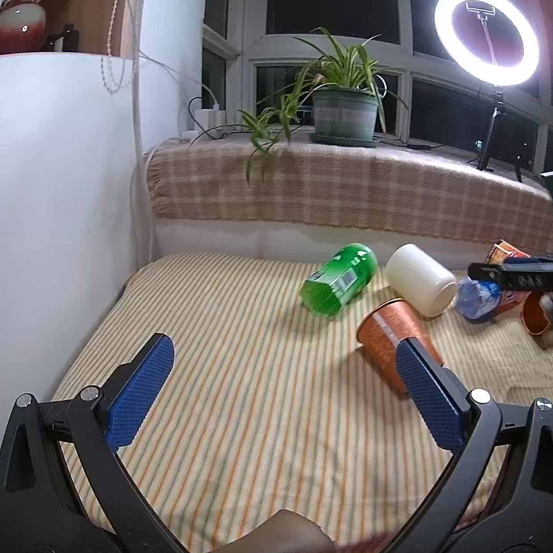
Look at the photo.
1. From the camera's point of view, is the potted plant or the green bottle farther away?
potted plant
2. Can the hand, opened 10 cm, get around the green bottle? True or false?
true
